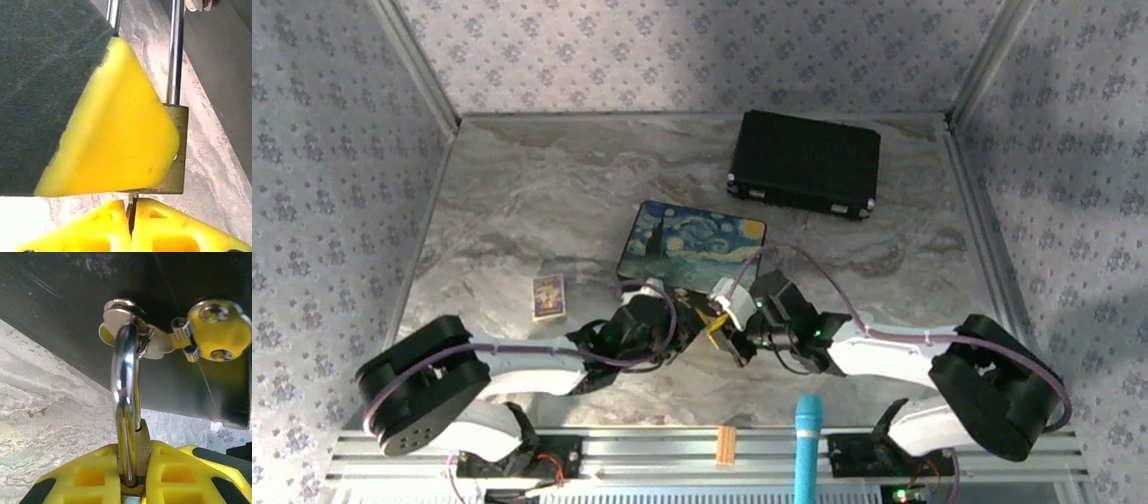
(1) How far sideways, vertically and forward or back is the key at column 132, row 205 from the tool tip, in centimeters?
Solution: It needs 0.0 centimetres left, 0.8 centimetres up and 0.3 centimetres back.
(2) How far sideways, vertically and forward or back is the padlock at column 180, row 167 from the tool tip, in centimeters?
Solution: It needs 1.4 centimetres right, 1.7 centimetres up and 0.2 centimetres forward.
